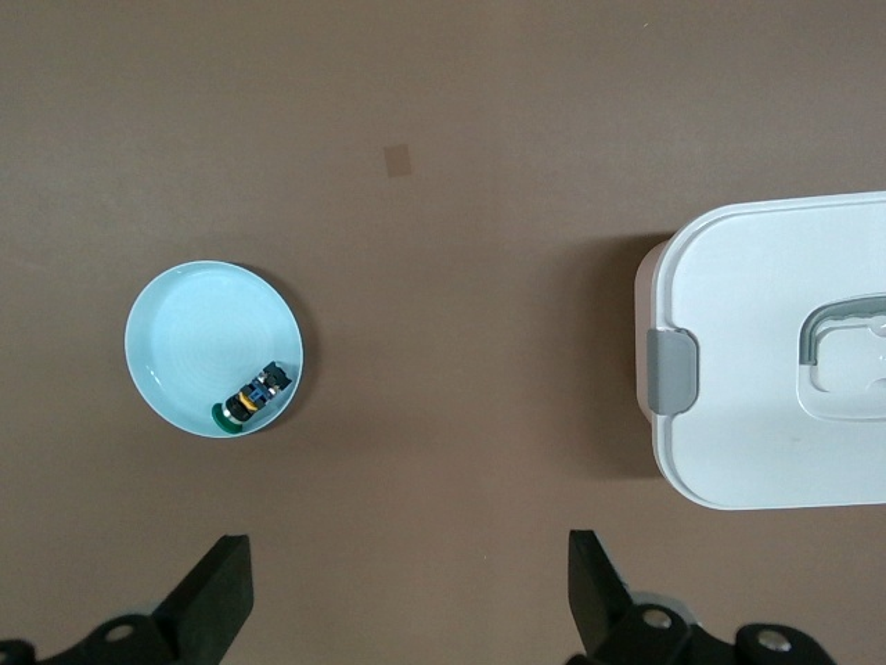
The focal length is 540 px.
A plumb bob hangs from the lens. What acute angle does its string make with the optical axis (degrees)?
Around 9 degrees.
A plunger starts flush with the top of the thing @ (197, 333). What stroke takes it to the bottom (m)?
Around 0.016 m.
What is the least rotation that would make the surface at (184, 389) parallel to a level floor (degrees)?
Around 1 degree.
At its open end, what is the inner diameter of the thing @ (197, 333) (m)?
Around 0.178 m.
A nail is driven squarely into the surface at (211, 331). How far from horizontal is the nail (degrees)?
Around 90 degrees.
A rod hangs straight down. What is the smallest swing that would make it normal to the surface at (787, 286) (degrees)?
Around 1 degree.
